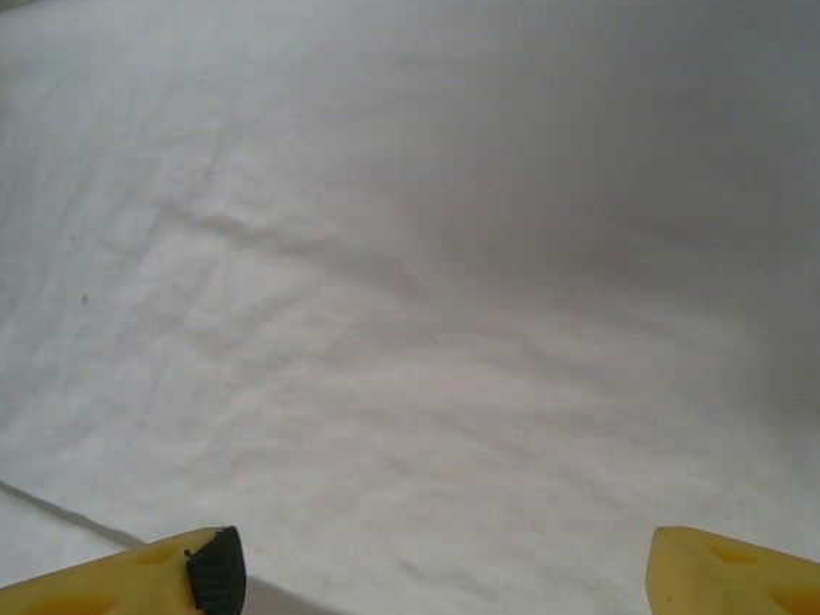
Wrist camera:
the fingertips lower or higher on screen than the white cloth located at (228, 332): Lower.
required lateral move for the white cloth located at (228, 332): Left.
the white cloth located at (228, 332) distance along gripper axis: 11.0 cm.
